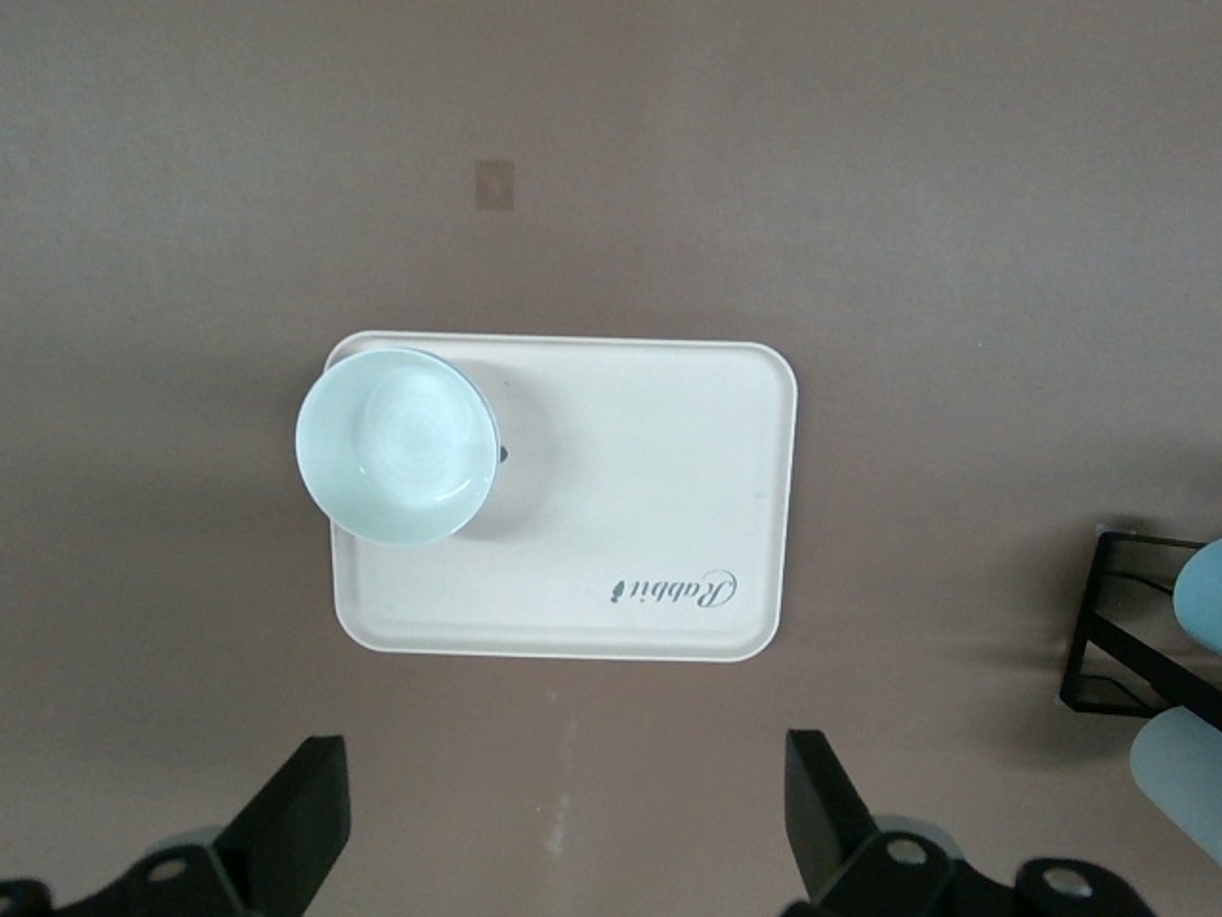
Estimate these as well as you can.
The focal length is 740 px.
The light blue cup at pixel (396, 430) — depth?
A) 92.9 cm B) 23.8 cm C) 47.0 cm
C
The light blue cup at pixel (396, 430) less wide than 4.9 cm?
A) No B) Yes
A
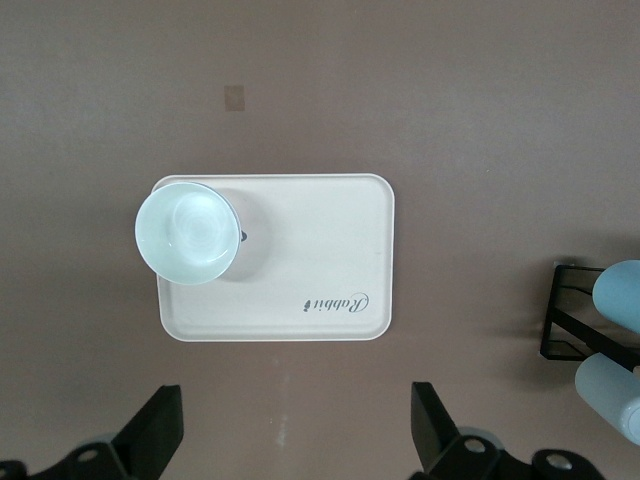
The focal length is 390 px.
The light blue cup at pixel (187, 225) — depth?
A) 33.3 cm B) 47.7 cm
B
